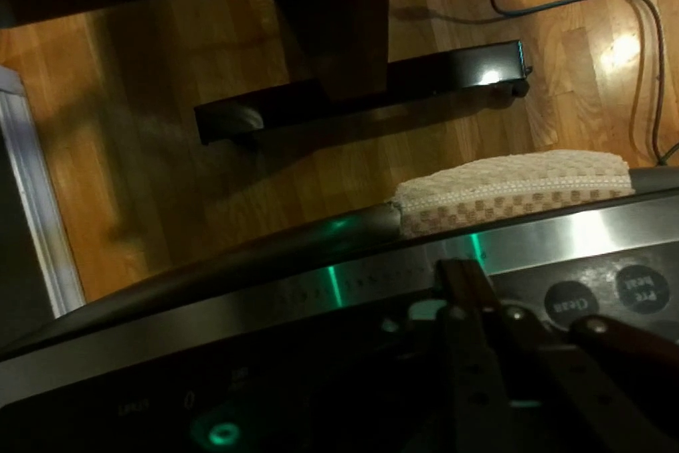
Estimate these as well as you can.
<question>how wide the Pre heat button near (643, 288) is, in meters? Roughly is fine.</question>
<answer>That'd be about 0.02 meters.</answer>
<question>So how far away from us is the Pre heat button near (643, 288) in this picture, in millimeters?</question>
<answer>Roughly 175 millimeters.</answer>
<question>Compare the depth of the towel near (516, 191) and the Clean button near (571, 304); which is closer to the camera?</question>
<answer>That would be the Clean button.</answer>
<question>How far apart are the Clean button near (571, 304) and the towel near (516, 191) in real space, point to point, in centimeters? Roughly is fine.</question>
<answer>16 centimeters</answer>
